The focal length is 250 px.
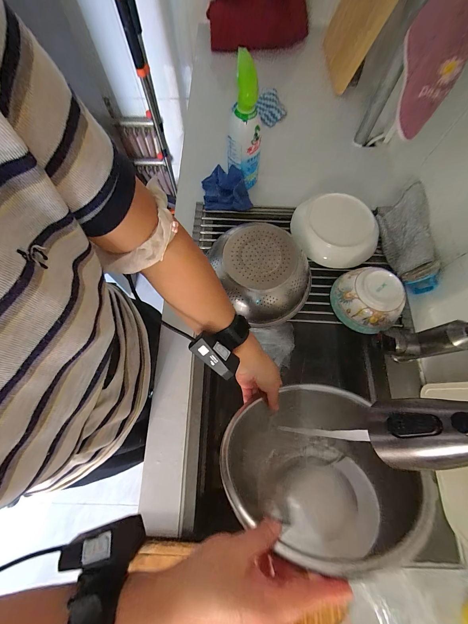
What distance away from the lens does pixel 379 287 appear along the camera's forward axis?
18.01 inches

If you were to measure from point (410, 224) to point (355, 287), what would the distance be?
220mm

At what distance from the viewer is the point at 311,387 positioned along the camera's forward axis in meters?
0.446

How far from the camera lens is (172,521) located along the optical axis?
40.3cm

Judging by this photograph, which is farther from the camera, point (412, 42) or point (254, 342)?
point (412, 42)

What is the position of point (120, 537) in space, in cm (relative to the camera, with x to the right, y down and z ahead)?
(-11.1, 22.1, 24.1)

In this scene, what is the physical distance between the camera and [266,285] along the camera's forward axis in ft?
1.463

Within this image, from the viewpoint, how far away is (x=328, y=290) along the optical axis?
534 millimetres

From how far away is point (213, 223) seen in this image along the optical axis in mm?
586

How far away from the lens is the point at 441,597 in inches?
13.87

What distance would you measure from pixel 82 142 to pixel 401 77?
69.7 cm

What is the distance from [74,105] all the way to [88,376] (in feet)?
0.747

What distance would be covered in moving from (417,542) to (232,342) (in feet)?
0.907

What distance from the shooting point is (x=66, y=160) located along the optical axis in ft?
0.565

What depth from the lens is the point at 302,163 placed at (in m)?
0.852

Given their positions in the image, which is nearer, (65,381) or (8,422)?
(8,422)

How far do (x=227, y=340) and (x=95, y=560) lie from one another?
25.4 centimetres

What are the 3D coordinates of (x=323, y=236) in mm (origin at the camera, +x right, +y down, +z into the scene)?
(195, -164, 533)

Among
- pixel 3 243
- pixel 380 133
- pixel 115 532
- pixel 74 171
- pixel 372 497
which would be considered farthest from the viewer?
pixel 380 133

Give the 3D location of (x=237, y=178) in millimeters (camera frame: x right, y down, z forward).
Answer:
(9, -315, 581)

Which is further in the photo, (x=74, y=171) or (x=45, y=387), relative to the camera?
(x=45, y=387)

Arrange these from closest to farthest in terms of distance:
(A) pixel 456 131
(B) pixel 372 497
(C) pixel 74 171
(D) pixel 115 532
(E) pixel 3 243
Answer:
(E) pixel 3 243, (C) pixel 74 171, (D) pixel 115 532, (B) pixel 372 497, (A) pixel 456 131

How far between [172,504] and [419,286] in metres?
0.635
